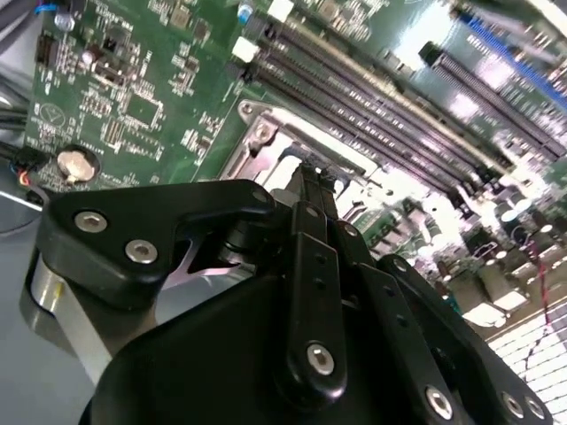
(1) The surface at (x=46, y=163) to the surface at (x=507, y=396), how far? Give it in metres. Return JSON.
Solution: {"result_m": 0.229}
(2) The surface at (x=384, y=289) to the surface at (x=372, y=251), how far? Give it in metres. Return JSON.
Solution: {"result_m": 0.140}
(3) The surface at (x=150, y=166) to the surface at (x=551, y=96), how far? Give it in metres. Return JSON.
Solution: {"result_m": 0.208}
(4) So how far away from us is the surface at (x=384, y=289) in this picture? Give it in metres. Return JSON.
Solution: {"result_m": 0.091}
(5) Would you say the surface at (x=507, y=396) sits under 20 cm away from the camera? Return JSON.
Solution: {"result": true}
